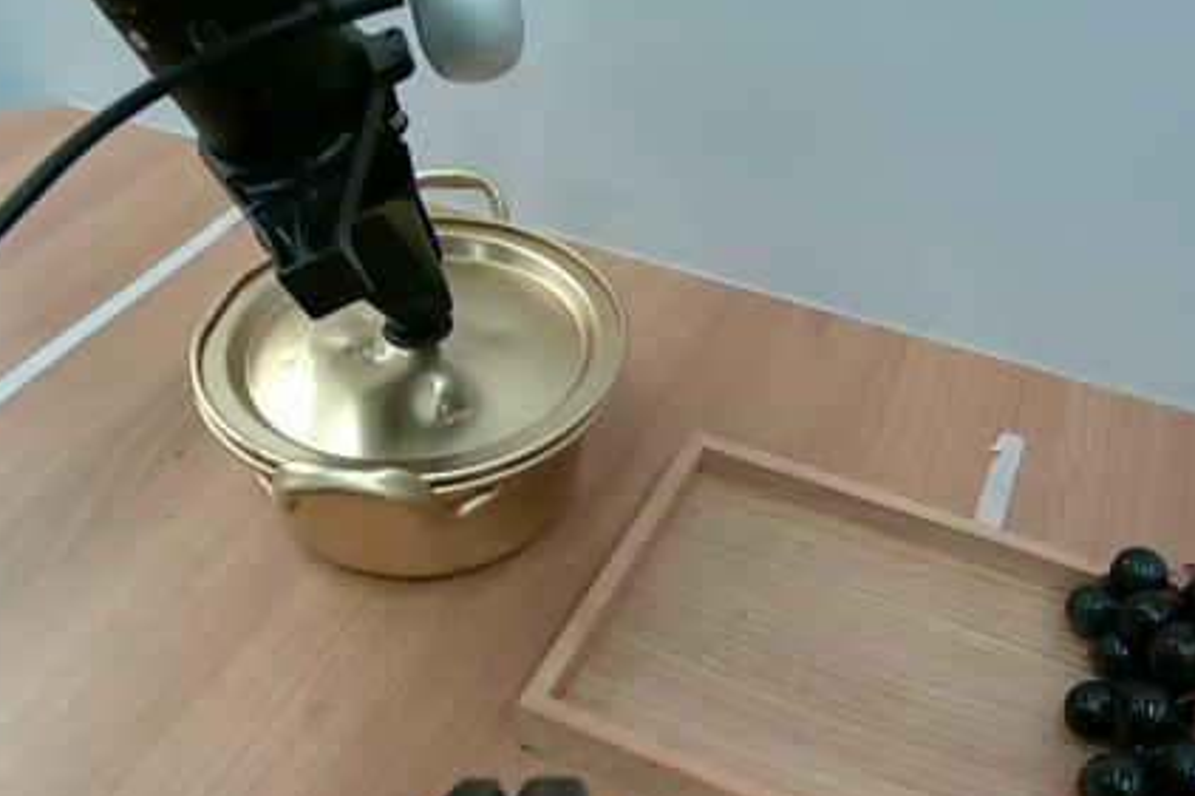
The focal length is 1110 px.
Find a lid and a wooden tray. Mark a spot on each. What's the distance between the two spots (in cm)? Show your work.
Lid: at (298, 389), depth: about 41.5 cm
Wooden tray: at (819, 661), depth: about 41.3 cm
Offset across the image: about 22.1 cm
Depth offset = 41.5 - 41.3 = 0.2 cm
Straight-line distance = sqrt(offset across the image^2 + depth offset^2) = sqrt(22.1^2 + 0.2^2) = 22.1 cm
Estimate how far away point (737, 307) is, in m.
0.58
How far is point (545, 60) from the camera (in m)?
0.56
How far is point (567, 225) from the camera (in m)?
0.62
